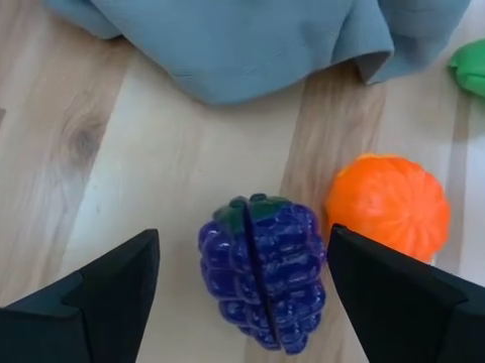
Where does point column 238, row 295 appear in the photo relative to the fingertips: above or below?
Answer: below
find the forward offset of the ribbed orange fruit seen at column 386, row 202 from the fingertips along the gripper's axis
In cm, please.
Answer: 2.5 cm
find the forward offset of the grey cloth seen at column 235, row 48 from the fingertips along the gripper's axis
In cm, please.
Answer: 5.4 cm
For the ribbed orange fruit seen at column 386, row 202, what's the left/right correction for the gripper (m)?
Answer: 0.061 m right
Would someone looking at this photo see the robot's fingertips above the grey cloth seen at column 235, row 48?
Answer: no
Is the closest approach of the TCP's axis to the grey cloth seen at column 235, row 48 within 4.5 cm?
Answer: no
